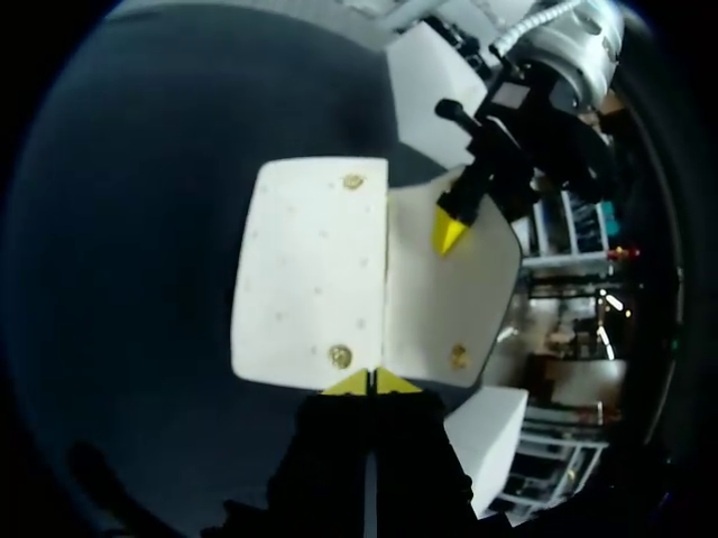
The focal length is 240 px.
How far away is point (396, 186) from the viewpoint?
38.6cm

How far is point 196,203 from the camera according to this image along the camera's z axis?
18.6 cm

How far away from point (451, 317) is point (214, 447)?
0.28m

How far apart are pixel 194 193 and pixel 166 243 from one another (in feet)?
0.20

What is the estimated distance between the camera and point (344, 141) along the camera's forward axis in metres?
0.32

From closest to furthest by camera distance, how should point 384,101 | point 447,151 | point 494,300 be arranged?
point 494,300
point 384,101
point 447,151

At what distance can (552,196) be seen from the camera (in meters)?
1.96

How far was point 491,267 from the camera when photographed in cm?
16.4

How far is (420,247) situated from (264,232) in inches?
5.64

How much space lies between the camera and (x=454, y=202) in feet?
0.56

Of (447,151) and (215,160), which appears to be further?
(447,151)

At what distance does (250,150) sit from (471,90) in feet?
1.55

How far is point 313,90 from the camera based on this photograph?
0.28 meters

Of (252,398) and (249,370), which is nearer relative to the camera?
(249,370)

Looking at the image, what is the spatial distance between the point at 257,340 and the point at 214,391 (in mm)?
96

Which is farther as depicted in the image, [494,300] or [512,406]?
[512,406]

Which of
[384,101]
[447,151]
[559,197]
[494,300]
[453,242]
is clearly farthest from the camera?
[559,197]

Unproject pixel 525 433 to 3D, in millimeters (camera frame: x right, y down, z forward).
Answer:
(1928, 1928, 2019)

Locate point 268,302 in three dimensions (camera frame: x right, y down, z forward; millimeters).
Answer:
(-82, 19, 178)

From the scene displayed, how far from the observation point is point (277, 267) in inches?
7.27

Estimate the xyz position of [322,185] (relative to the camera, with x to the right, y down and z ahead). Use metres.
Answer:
(-0.043, -0.084, 0.201)

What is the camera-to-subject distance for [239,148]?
0.21m

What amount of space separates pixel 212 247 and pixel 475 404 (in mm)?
628
